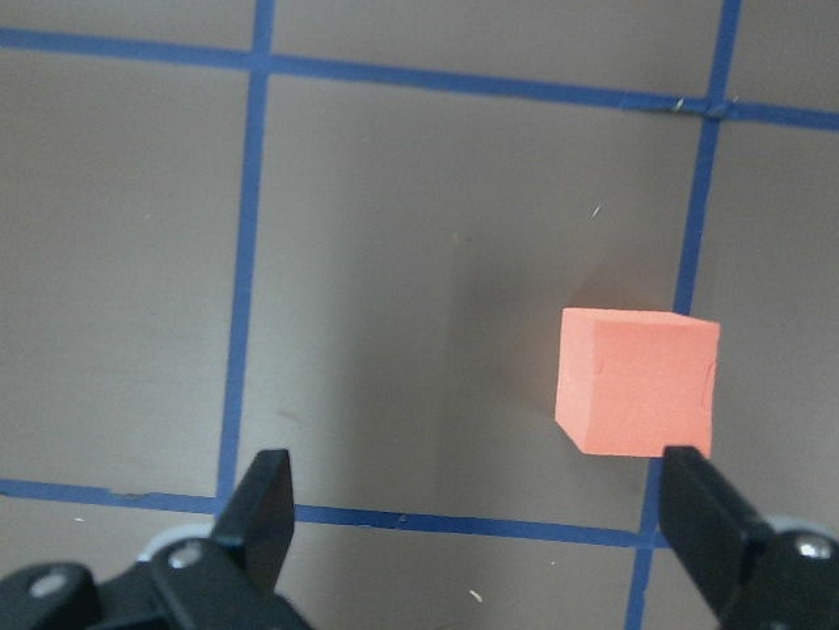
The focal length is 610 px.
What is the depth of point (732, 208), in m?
0.333
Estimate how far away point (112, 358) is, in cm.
33.4
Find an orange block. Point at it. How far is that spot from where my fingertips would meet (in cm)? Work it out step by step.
Where the fingertips would meet: pixel (474, 462), depth ~ 15.9 cm
Orange block: pixel (636, 368), depth ~ 28.0 cm
Ahead = object depth - fingertip depth = 28.0 - 15.9 = 12.1 cm
Right of the fingertips ~ 8.3 cm
Down from the fingertips ~ -1.4 cm
Total distance = sqrt(ahead**2 + right**2 + down**2) = sqrt(12.1**2 + 8.3**2 + (-1.4)**2) = 14.7 cm
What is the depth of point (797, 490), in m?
0.348
